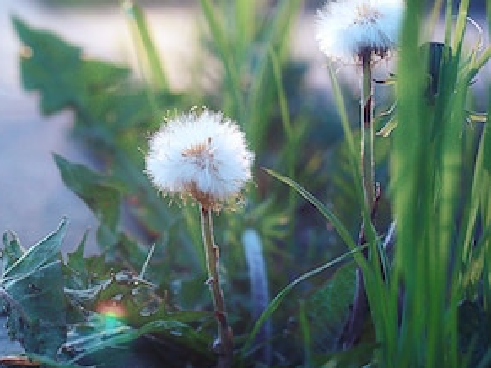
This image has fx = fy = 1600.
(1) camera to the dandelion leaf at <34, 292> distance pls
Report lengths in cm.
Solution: about 51.9 cm
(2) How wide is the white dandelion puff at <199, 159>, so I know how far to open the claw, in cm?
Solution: about 3.1 cm
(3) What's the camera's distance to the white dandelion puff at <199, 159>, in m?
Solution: about 0.485 m
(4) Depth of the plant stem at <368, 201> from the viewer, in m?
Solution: about 0.512 m
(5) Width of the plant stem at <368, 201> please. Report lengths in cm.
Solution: about 0.3 cm
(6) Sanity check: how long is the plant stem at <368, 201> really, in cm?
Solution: about 9.7 cm
